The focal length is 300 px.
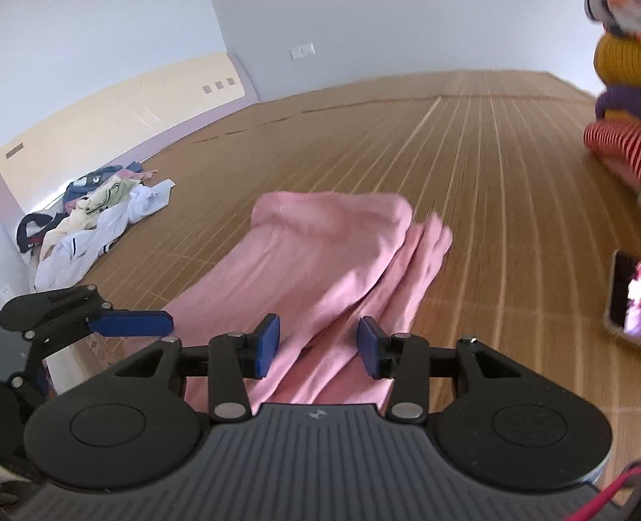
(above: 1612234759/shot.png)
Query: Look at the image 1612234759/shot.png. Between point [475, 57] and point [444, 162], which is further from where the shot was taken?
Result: point [475, 57]
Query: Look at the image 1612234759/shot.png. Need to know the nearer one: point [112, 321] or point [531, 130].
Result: point [112, 321]
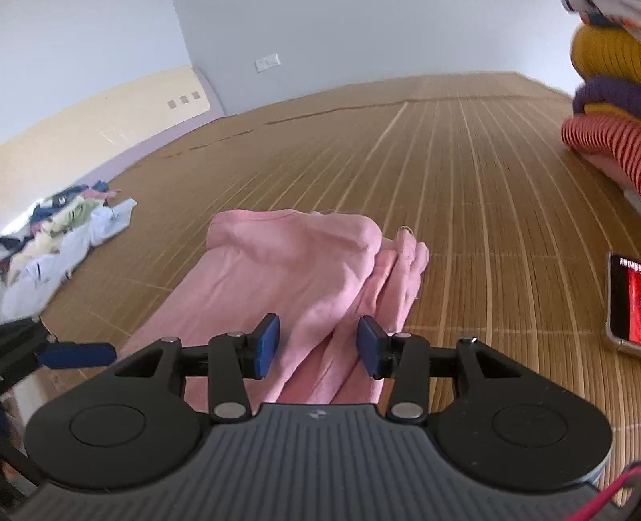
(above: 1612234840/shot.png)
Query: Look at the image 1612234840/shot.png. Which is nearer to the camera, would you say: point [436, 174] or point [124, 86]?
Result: point [436, 174]
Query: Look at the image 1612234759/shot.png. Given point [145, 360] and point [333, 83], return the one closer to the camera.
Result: point [145, 360]
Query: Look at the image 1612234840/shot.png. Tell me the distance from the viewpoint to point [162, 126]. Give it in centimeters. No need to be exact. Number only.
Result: 160
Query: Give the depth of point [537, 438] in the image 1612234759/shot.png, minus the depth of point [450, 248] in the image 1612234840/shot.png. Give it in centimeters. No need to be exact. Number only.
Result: -18
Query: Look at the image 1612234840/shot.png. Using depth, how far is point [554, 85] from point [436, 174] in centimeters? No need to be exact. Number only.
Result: 152
